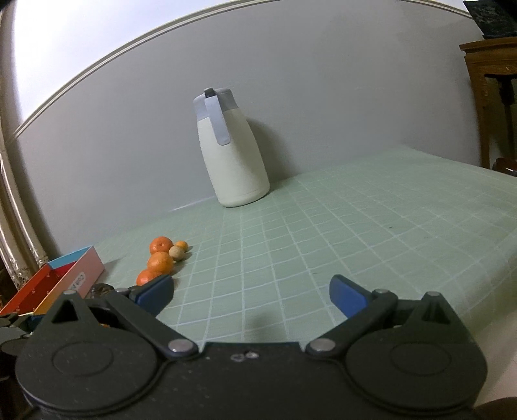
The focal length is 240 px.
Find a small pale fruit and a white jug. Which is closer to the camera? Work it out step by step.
Small pale fruit: pixel (176, 251), depth ≈ 37.8 cm
White jug: pixel (232, 156), depth ≈ 51.2 cm
Depths: 37.8 < 51.2
Closer: small pale fruit
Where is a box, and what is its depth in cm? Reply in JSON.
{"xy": [76, 270], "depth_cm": 35.6}
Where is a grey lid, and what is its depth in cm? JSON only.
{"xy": [225, 95], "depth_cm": 48.8}
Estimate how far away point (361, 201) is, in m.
0.38
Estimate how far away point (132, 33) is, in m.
0.52
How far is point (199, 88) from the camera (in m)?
0.58
